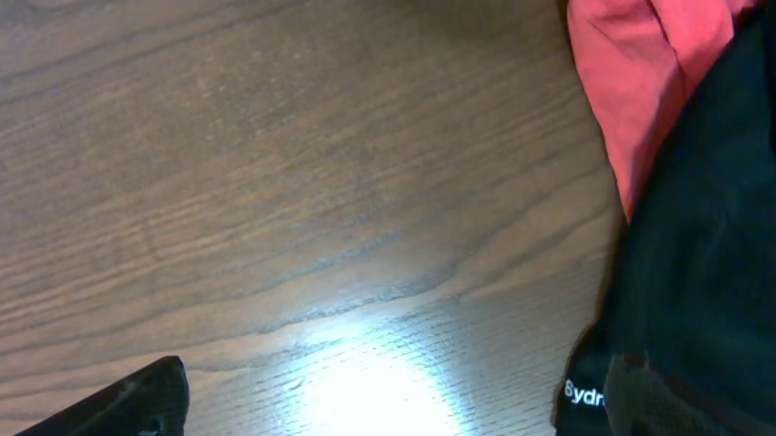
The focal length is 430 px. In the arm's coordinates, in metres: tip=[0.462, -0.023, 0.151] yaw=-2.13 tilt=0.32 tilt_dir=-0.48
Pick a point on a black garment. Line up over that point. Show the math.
Black garment: at (701, 294)
Where the gripper would land: (400, 265)
Error right in the picture ≈ 0.166 m
Error up in the picture ≈ -0.011 m
Picture right, in the arm's axes = (cos(yaw), sin(yaw)) = (cos(-2.13), sin(-2.13)) = (-0.531, -0.848)
Picture up, in the arm's axes = (-sin(yaw), cos(yaw)) = (0.848, -0.531)
Move = error right × picture right + error up × picture up = 0.166 × (-0.531, -0.848) + (-0.011) × (0.848, -0.531) = (-0.097, -0.135) m
Goal = tip + move = (0.462, -0.023) + (-0.097, -0.135) = (0.365, -0.158) m
Distance to move = √((-0.097)² + (-0.135)²) = 0.166 m
Lined up to begin with (within 0.02 m)? 0.166 ≥ 0.02, so no
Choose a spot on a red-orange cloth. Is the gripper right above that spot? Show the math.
Red-orange cloth: at (649, 43)
Where the gripper would land: (400, 265)
Error right in the picture ≈ 0.128 m
Error up in the picture ≈ 0.123 m
Picture right, in the arm's axes = (cos(yaw), sin(yaw)) = (cos(-2.13), sin(-2.13)) = (-0.531, -0.848)
Picture up, in the arm's axes = (-sin(yaw), cos(yaw)) = (0.848, -0.531)
Move = error right × picture right + error up × picture up = 0.128 × (-0.531, -0.848) + 0.123 × (0.848, -0.531) = (0.036, -0.174) m
Goal = tip + move = (0.462, -0.023) + (0.036, -0.174) = (0.498, -0.197) m
Distance to move = √(0.036² + (-0.174)²) = 0.178 m
Lined up (within 0.02 m)? 0.178 ≥ 0.02, so no
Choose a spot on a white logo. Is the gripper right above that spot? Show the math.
White logo: at (590, 395)
Where the gripper would land: (400, 265)
Error right in the picture ≈ 0.113 m
Error up in the picture ≈ -0.075 m
Picture right, in the arm's axes = (cos(yaw), sin(yaw)) = (cos(-2.13), sin(-2.13)) = (-0.531, -0.848)
Picture up, in the arm's axes = (-sin(yaw), cos(yaw)) = (0.848, -0.531)
Move = error right × picture right + error up × picture up = 0.113 × (-0.531, -0.848) + (-0.075) × (0.848, -0.531) = (-0.124, -0.056) m
Goal = tip + move = (0.462, -0.023) + (-0.124, -0.056) = (0.338, -0.079) m
Distance to move = √((-0.124)² + (-0.056)²) = 0.136 m
Lined up (within 0.02 m)? 0.136 ≥ 0.02, so no
